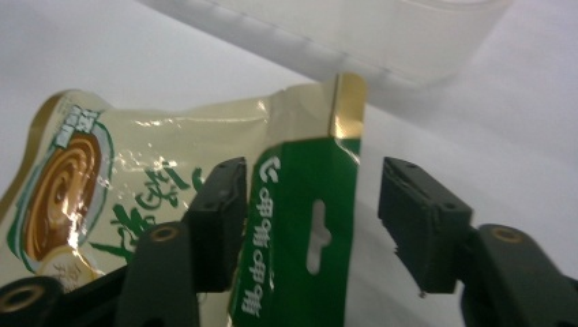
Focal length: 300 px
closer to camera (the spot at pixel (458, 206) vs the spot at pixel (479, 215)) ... spot at pixel (458, 206)
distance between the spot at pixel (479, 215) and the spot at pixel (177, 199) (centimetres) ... 13
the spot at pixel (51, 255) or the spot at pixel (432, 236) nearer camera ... spot at pixel (432, 236)
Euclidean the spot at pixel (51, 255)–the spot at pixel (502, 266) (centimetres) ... 16
